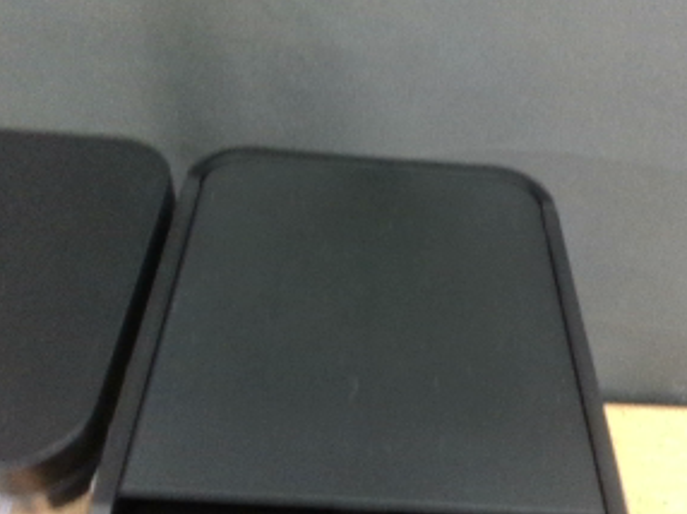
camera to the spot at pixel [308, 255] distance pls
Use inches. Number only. 8.5
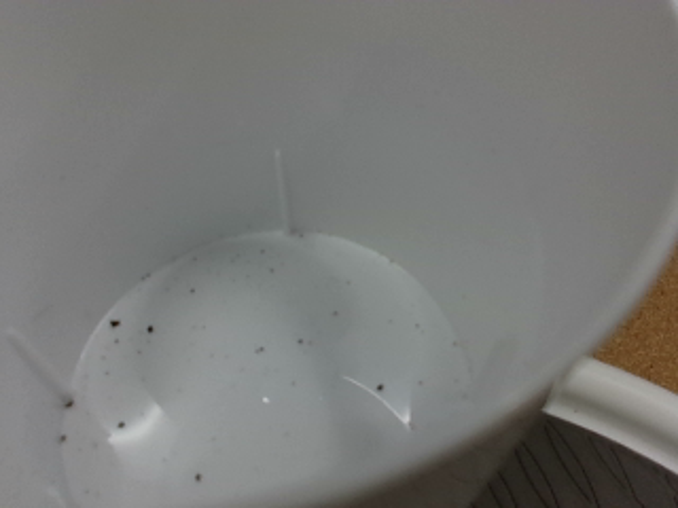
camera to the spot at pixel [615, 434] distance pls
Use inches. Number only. 6.6
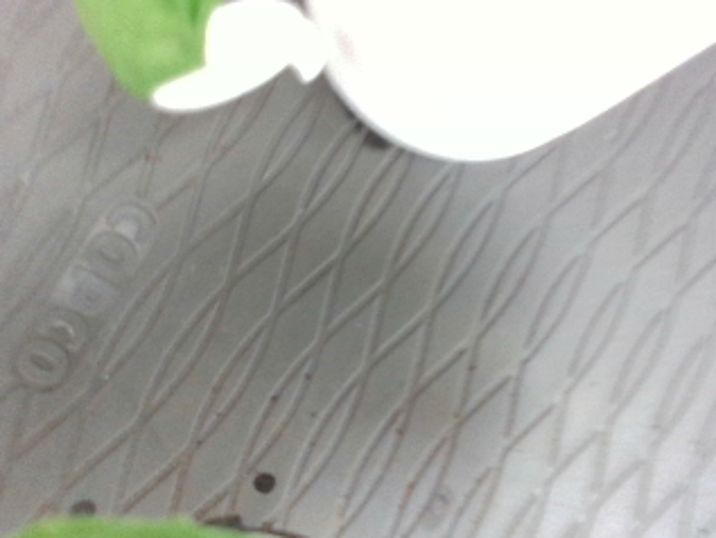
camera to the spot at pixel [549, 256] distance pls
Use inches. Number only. 5.3
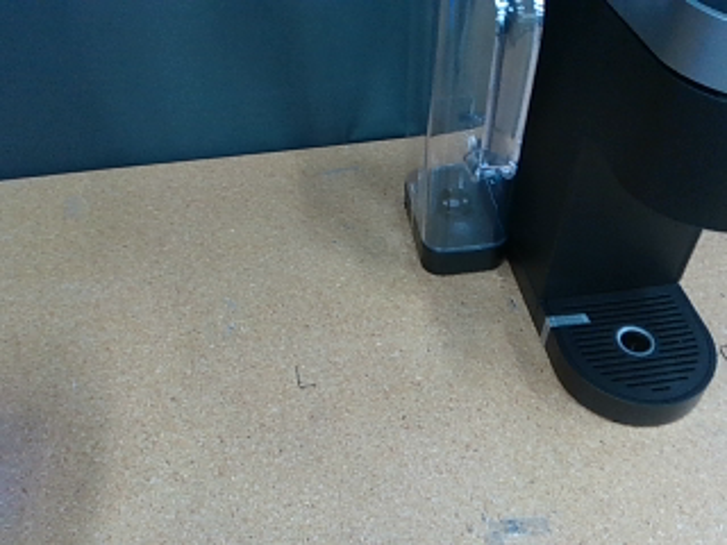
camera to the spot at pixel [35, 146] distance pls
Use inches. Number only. 27.8
